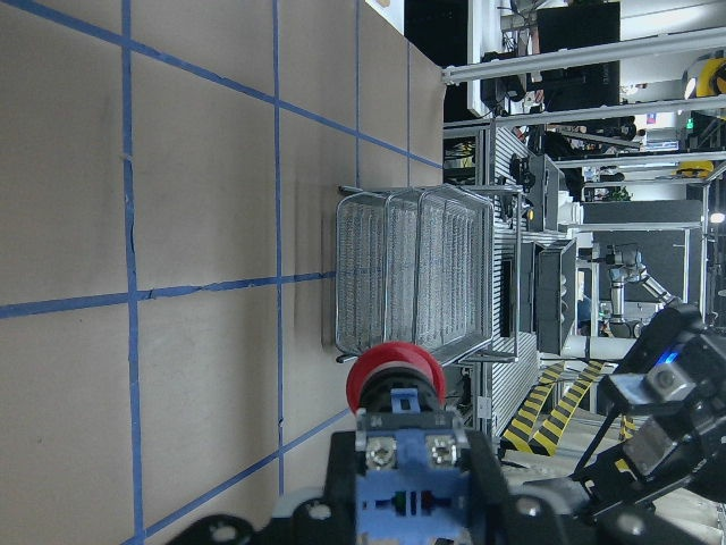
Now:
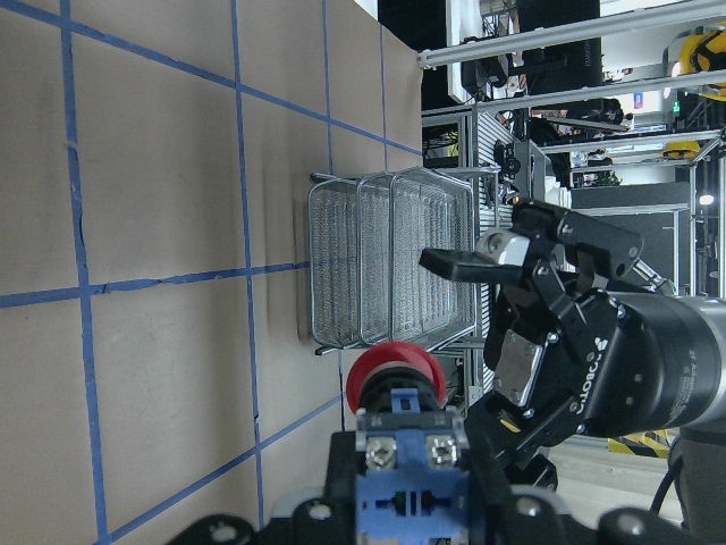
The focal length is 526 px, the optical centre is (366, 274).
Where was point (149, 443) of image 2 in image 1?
[183, 443]
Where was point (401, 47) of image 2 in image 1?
[426, 63]
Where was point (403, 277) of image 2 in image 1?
[424, 289]
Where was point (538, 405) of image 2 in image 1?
moved
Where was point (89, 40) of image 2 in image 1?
[146, 58]
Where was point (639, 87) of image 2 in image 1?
[656, 108]
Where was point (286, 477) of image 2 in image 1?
[305, 481]
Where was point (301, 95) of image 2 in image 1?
[333, 110]
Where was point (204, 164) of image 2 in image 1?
[243, 176]
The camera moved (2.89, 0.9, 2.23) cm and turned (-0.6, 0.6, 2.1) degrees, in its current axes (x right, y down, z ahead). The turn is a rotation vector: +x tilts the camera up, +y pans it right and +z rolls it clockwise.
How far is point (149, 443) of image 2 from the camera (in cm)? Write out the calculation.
In image 1: (183, 443)
Lens distortion: small
Without the rotation = (183, 443) rotated by (0.6, -0.6, -2.1) degrees = (184, 444)
Parallax in x = 184 - 149 = 35 px
Pixels from centre = 184 - 366 = -182 px
Depth = (focal length * move right - pixels from centre * move ahead) / parallax = (526 * 2.89 - (-182) * 2.23) / 35 = (1520.14 - (-405.86)) / 35 = 1926 / 35 = 55.0 cm
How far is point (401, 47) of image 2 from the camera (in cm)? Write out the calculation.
In image 1: (426, 63)
Lens distortion: small
Without the rotation = (426, 63) rotated by (0.6, -0.6, -2.1) degrees = (413, 55)
Parallax in x = 413 - 401 = 12 px
Pixels from centre = 413 - 366 = 47 px
Depth = (focal length * move right - pixels from centre * move ahead) / parallax = (526 * 2.89 - 47 * 2.23) / 12 = (1520.14 - 104.81) / 12 = 1415.33 / 12 = 117.9 cm
